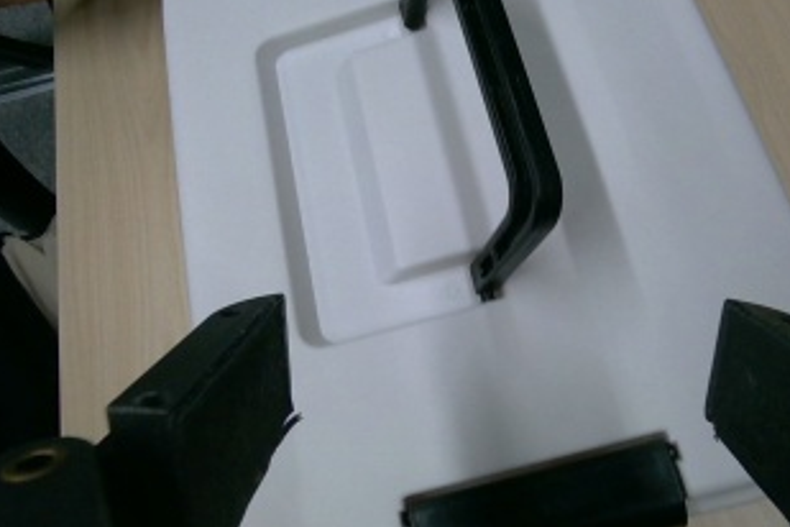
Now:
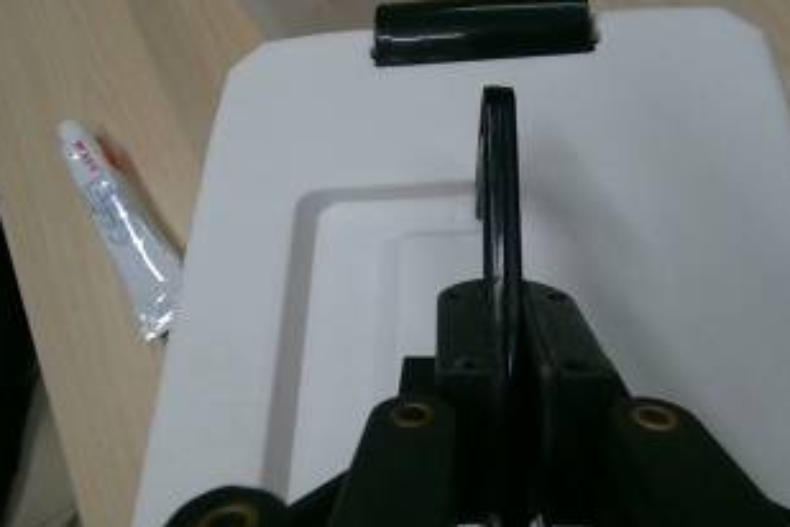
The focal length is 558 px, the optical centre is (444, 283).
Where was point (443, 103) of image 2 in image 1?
out of view
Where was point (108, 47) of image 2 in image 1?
hidden
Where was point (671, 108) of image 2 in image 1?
out of view
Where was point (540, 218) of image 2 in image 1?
out of view
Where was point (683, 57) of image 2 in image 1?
out of view
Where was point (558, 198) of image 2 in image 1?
out of view
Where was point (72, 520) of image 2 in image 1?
out of view
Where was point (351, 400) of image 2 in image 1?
out of view
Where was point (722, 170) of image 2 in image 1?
out of view
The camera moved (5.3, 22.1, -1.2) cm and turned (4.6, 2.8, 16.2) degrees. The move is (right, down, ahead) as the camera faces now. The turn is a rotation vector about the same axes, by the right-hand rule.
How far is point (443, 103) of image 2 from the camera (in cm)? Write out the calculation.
Match in image 1: out of view, so can't triangulate
Depth by eye ≈ 16.6 cm
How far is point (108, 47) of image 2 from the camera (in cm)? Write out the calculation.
Match in image 1: hidden, so can't triangulate
Depth by eye ≈ 32.6 cm
